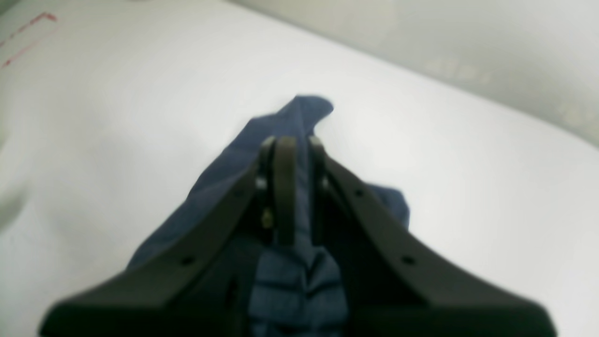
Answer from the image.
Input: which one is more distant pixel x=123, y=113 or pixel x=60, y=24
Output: Ranking pixel x=123, y=113 and pixel x=60, y=24 by depth, the farther comes out as pixel x=60, y=24.
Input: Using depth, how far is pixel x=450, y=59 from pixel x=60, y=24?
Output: The distance separating pixel x=450, y=59 and pixel x=60, y=24 is roughly 0.610 metres.
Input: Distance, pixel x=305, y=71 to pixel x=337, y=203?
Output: The Euclidean distance from pixel x=305, y=71 to pixel x=337, y=203 measures 0.334 metres.
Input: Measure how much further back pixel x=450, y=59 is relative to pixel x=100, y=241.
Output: The depth of pixel x=450, y=59 minus the depth of pixel x=100, y=241 comes out to 0.167 metres.
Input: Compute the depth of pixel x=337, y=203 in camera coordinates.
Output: The estimated depth of pixel x=337, y=203 from the camera is 0.084 metres.
